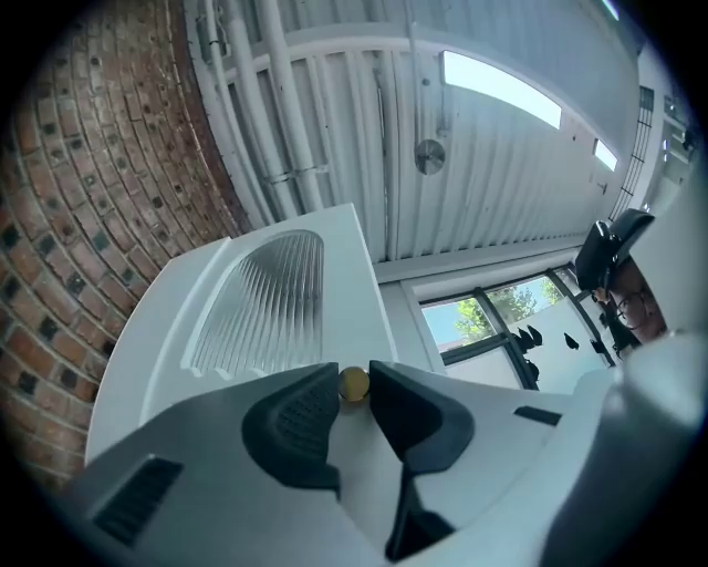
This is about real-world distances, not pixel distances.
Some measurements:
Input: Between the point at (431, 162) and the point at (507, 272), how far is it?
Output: ~2017 millimeters.
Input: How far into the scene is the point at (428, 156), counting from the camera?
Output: ~772 millimeters.
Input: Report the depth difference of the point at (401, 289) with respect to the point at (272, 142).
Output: ~1057 millimeters.
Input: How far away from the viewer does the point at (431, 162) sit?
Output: ~792 millimeters.
